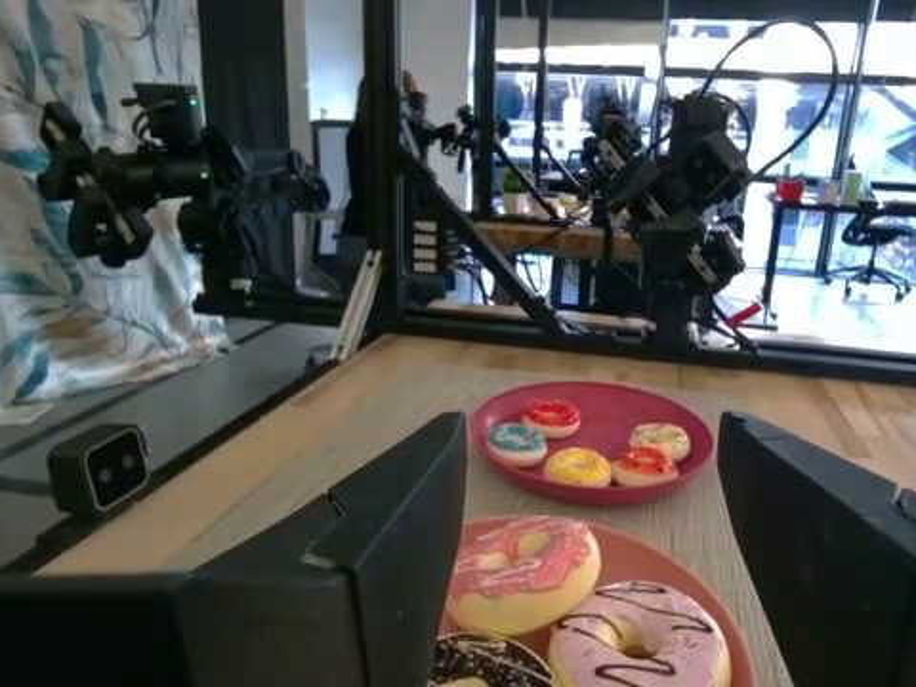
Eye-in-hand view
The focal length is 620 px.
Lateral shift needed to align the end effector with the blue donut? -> I'd say 3.7 cm left.
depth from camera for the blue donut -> Looks like 50.9 cm.
